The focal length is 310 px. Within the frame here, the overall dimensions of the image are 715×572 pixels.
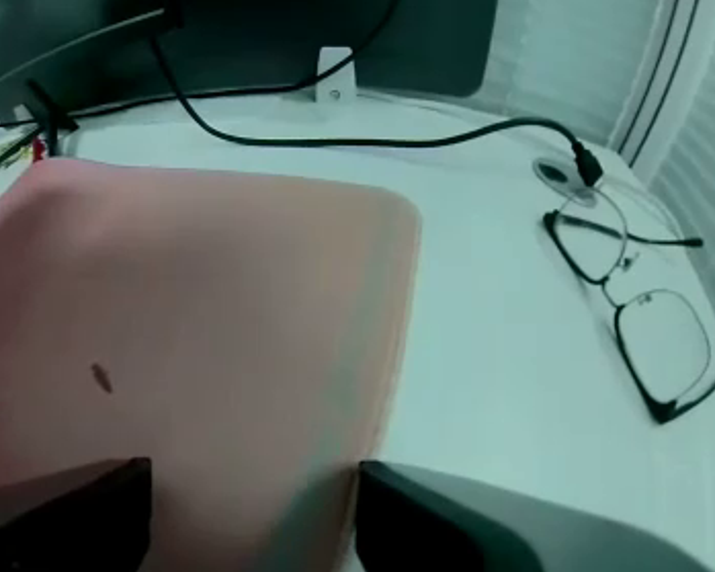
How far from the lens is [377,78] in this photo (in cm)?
31.1

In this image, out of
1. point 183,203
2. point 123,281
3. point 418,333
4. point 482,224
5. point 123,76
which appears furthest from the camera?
point 123,76

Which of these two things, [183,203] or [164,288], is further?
[183,203]

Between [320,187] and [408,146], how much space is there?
0.099 m

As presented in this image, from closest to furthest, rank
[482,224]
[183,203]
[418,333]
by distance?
[418,333] → [183,203] → [482,224]

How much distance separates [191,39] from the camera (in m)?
0.264

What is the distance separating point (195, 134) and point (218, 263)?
222 millimetres

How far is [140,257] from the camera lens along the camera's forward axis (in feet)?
0.402

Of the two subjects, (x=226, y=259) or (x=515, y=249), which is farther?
(x=515, y=249)

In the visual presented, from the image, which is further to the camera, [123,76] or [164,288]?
[123,76]

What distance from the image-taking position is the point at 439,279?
179mm

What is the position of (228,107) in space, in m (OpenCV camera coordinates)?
(-0.132, -0.207, 0.306)

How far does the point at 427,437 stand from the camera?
0.128m

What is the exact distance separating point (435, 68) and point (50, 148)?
1.468 ft

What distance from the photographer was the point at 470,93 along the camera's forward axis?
0.317 meters

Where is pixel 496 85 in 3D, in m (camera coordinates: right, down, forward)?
(0.167, -0.219, 0.327)

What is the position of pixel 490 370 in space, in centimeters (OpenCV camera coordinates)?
(6.5, 3.8, 15.0)

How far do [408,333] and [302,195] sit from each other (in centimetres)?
11.0

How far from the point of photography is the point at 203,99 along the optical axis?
324 mm

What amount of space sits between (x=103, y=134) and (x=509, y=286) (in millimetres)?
447

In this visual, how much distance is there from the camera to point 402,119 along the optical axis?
29.5cm

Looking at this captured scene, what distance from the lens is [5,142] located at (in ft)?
0.905

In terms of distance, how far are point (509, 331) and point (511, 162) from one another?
169 millimetres
